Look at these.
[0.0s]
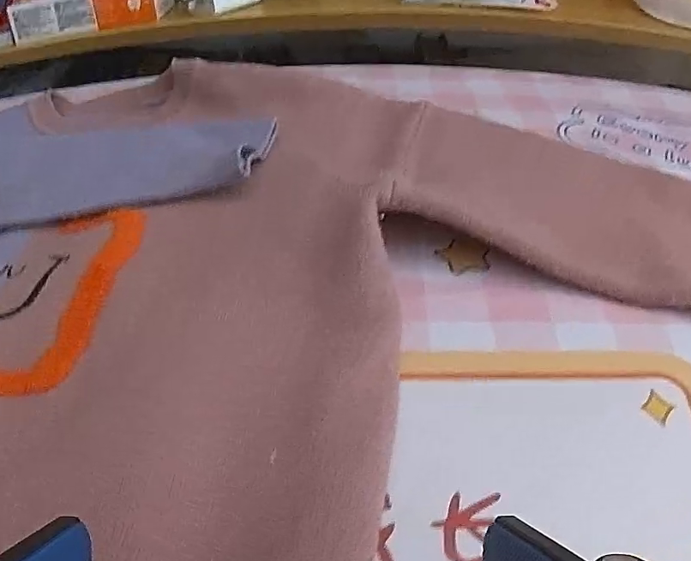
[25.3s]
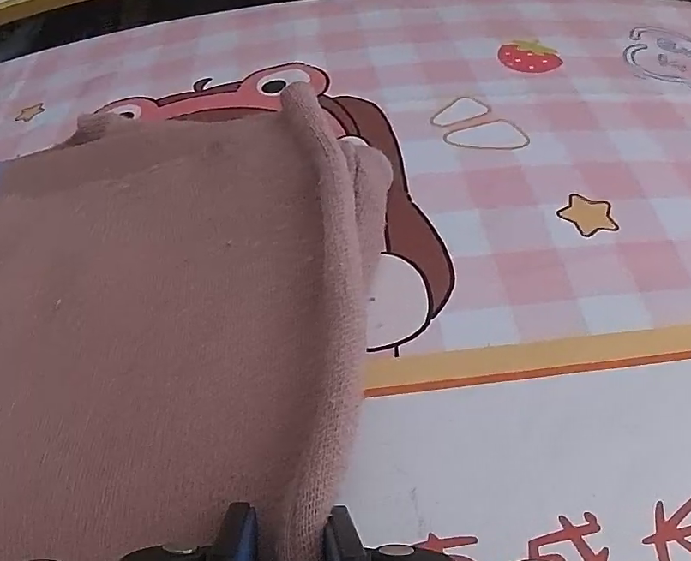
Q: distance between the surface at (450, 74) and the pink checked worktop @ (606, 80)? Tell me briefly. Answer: 0.090m
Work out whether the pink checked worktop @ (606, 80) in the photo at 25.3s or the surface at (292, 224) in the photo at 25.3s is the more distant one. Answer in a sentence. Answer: The more distant is the pink checked worktop @ (606, 80) in the photo at 25.3s.
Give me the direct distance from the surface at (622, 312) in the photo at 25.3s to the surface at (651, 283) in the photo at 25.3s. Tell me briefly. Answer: Estimated: 0.021m.
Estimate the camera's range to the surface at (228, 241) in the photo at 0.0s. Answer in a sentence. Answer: I'd estimate 0.290m.
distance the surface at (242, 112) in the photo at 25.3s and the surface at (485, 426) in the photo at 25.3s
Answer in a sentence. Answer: It comes to 0.214m.
